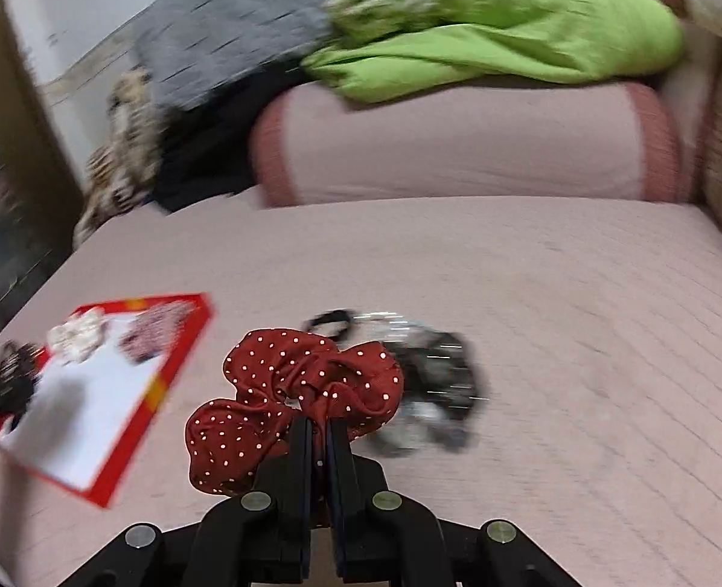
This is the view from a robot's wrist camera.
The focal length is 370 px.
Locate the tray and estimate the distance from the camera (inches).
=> (173, 360), 13.1 inches
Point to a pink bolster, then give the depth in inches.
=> (462, 149), 21.3 inches
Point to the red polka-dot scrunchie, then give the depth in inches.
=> (299, 391), 5.0 inches
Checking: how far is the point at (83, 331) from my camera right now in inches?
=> 15.1 inches
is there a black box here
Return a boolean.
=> false
